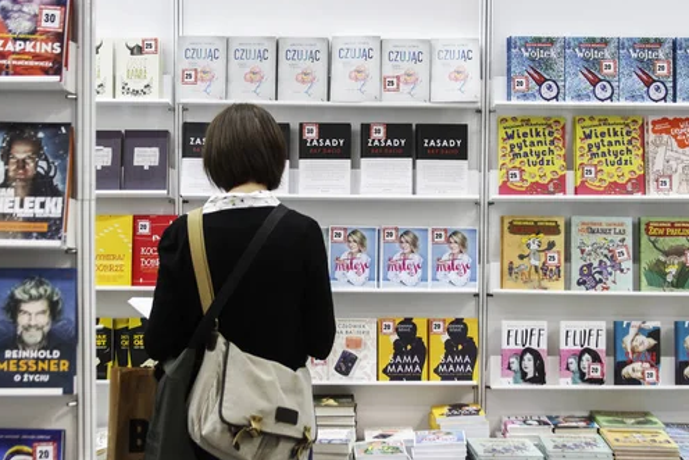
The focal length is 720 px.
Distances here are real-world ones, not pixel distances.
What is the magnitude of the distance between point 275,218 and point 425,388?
2.19m

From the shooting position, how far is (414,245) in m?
3.56

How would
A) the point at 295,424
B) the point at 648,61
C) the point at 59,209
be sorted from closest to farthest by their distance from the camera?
1. the point at 295,424
2. the point at 59,209
3. the point at 648,61

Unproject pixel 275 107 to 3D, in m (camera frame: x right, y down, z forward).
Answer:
(-0.34, -0.61, 3.63)

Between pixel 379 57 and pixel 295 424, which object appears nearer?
pixel 295 424

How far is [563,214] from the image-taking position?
3.65m

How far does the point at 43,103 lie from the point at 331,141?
1.62m

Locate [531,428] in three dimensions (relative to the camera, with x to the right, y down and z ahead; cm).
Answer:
(91, 97, 347)

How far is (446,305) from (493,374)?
0.42m

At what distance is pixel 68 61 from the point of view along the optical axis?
209 cm

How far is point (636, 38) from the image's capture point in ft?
11.6

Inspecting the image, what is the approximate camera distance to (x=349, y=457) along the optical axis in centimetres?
325

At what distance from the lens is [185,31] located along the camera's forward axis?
12.0ft

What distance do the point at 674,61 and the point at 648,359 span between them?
147cm

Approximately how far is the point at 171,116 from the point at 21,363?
1.82m

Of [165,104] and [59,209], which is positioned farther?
[165,104]

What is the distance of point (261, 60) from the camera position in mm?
3547

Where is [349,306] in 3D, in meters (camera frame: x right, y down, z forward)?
(0.03, 0.39, 3.66)

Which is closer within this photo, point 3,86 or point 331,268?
point 3,86

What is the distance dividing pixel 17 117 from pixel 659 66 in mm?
2875

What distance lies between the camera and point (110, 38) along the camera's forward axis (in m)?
3.59

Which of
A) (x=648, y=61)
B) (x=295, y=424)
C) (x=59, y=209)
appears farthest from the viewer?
(x=648, y=61)

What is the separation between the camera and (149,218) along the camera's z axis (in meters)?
3.59
